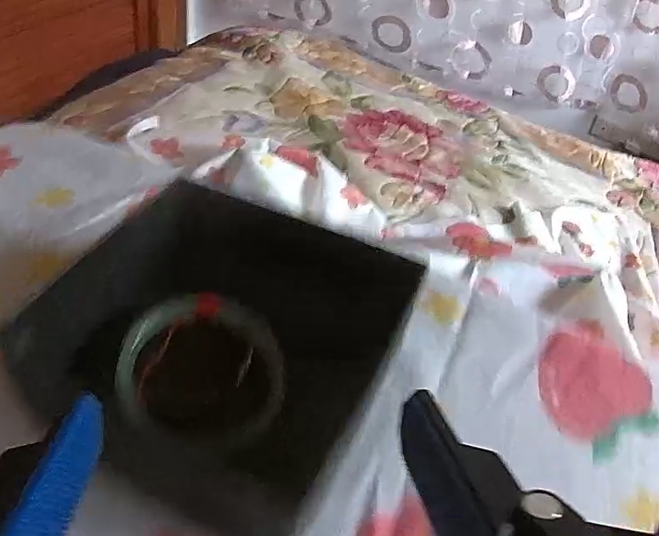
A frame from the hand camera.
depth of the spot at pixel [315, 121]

Estimated at 40.2 inches.

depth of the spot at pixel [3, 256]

Estimated at 10.6 inches.

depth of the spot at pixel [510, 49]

Estimated at 69.0 inches.

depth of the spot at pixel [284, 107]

Estimated at 41.2 inches.

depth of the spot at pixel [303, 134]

Estimated at 38.3 inches.

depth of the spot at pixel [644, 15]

Estimated at 57.4 inches.

